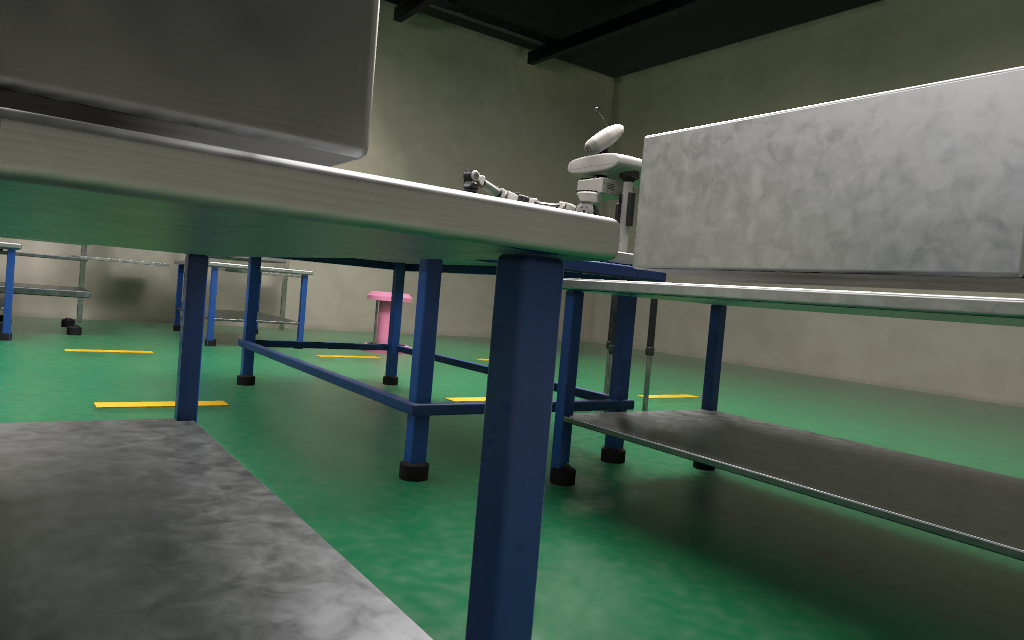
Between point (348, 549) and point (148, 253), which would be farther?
point (148, 253)

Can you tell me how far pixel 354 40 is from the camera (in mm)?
727

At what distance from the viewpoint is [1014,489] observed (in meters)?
1.904

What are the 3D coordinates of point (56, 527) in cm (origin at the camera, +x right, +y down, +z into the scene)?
(-67.4, 30.7, 105.5)

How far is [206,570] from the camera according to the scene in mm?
949

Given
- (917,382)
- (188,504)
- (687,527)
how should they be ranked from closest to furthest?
(188,504) < (687,527) < (917,382)

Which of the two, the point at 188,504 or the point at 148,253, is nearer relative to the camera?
the point at 188,504

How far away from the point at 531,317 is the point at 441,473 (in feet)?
6.416

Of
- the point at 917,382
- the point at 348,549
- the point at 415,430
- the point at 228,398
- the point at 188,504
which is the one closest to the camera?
the point at 188,504

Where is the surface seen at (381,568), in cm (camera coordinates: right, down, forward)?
(-29.6, 56.4, 161.9)

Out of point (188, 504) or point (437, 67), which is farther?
point (437, 67)

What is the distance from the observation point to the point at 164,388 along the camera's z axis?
12.375 ft

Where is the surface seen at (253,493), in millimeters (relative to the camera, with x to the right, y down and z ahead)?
(-472, 317, 1301)

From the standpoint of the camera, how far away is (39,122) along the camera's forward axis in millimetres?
398

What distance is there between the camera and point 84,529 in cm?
105.7

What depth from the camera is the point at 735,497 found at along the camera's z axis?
8.281 feet

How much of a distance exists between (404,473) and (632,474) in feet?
2.958

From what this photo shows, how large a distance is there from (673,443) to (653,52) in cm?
952.8

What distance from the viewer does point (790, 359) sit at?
351.03 inches

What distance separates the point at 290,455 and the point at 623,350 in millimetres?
1344

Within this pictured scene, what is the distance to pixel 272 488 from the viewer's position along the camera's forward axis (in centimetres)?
215.8

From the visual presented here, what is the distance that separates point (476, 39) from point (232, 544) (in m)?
10.211

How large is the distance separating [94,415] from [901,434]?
4.391m
